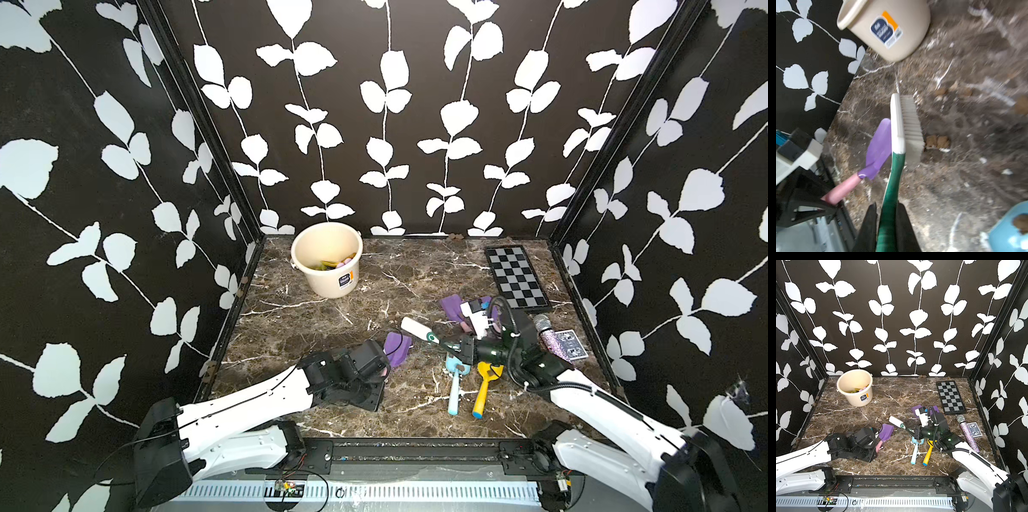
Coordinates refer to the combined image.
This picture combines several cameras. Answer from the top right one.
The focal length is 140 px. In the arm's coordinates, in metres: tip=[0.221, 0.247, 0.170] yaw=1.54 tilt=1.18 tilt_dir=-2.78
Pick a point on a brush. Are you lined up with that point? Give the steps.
Brush: at (911, 126)
Going straight down, the gripper lands at: (963, 218)
Gap right in the picture ≈ 0.013 m (as if seen from straight overhead; perspective puts the point's pixel left of the landing spot)
Gap up in the picture ≈ 0.068 m
Picture right, in the arm's axes = (cos(yaw), sin(yaw)) = (cos(1.54), sin(1.54)) = (0.031, 1.000)
Picture up, in the arm's axes = (-sin(yaw), cos(yaw)) = (-1.000, 0.031)
Move = gap right × picture right + gap up × picture up = 0.013 × (0.031, 1.000) + 0.068 × (-1.000, 0.031) = (-0.068, 0.015) m
Goal = tip + move = (0.221, 0.247) + (-0.068, 0.015) = (0.153, 0.262) m
Distance to move = √((-0.068)² + 0.015²) = 0.070 m
Lined up (within 0.02 m)? 0.070 ≥ 0.02, so no
